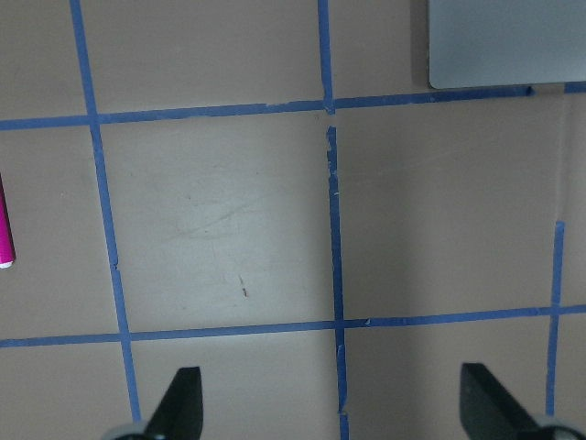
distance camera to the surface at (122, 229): 456 mm
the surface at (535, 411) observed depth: 502 mm
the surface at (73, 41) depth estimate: 417 mm
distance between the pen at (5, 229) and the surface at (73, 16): 230 mm
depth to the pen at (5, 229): 448 mm
